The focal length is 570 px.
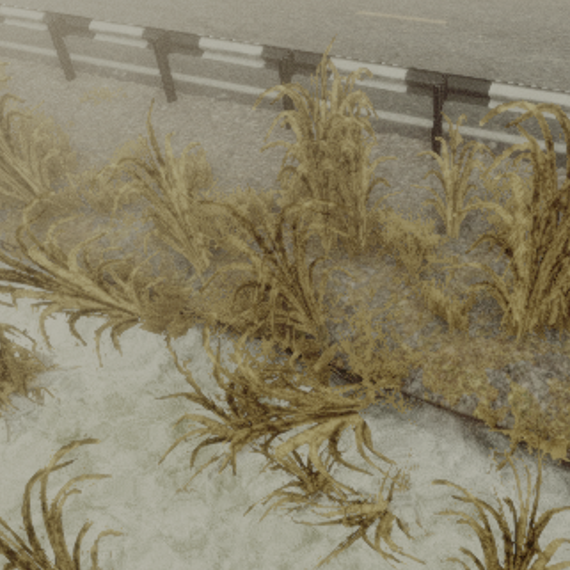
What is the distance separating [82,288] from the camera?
4.53 meters

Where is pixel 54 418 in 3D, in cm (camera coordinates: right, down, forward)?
(-186, 108, 532)

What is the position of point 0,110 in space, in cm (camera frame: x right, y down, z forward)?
(-267, -173, 598)

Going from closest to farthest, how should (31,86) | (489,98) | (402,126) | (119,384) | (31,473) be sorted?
1. (31,473)
2. (119,384)
3. (489,98)
4. (402,126)
5. (31,86)

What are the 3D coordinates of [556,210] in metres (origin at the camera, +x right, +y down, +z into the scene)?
(1.82, -0.50, 3.51)

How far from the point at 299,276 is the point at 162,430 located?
74.3 inches

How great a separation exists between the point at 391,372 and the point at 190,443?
177cm

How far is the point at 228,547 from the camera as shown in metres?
4.21

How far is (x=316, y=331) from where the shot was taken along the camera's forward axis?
4.65 metres

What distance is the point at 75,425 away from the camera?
206 inches

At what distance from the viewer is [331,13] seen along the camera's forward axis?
10.2m

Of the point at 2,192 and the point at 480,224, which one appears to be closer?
the point at 480,224

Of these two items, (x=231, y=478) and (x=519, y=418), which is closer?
(x=519, y=418)

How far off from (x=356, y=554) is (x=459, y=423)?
1112 mm

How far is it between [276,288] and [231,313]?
1.19 metres

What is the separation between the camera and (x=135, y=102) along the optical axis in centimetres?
845

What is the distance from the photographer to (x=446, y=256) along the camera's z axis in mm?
4970

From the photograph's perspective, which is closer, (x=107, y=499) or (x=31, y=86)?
(x=107, y=499)

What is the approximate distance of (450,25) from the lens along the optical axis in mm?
9121

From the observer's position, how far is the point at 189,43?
7.71 meters

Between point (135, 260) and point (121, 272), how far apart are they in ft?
1.17

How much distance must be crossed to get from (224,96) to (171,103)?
751 millimetres

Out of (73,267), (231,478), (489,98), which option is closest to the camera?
(73,267)
